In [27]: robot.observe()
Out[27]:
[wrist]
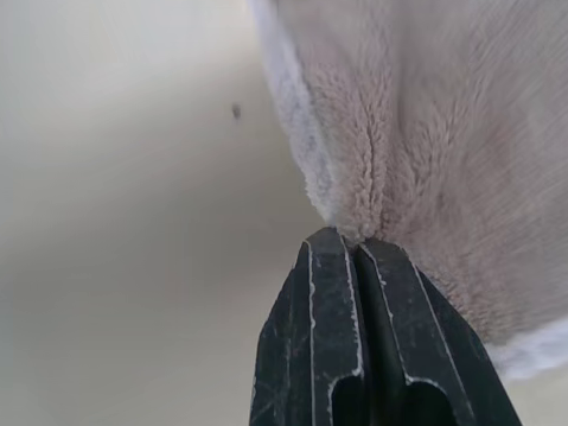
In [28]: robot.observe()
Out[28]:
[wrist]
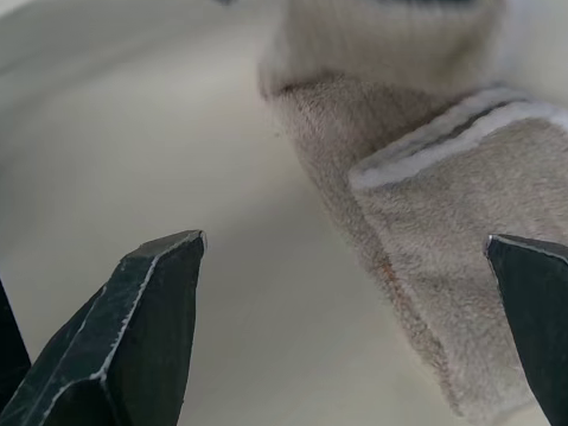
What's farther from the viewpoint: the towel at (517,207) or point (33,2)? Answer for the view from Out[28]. Point (33,2)
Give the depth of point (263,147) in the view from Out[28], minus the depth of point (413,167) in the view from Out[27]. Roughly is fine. 16cm
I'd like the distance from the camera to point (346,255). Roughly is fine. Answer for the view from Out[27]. 8cm
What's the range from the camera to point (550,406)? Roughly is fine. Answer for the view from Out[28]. 8cm
